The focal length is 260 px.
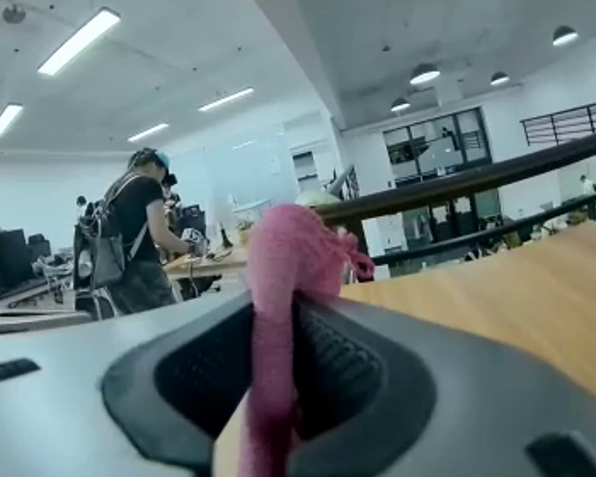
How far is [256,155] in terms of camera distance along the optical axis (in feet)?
16.716

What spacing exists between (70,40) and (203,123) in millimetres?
4152

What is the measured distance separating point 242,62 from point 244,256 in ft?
13.092

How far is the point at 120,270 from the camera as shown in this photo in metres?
0.997

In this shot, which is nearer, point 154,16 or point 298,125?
point 154,16

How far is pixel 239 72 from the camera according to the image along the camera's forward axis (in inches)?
161.80

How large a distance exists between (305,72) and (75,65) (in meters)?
3.533

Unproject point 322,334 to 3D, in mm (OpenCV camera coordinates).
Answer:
(9, 34, 92)

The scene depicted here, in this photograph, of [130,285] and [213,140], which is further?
[213,140]

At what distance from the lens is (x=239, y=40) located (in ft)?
10.305

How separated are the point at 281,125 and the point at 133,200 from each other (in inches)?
176.05

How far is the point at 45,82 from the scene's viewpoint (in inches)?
95.80

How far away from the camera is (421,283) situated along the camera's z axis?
768 mm

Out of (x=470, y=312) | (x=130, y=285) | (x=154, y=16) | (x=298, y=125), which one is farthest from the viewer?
(x=298, y=125)

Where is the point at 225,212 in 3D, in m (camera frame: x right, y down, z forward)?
(-0.490, -0.168, 1.699)

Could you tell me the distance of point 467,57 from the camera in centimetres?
427.3

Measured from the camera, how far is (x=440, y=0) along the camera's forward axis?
250.1 centimetres

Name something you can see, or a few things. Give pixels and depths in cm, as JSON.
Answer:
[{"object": "pink cloth", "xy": [283, 334], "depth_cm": 9.9}]
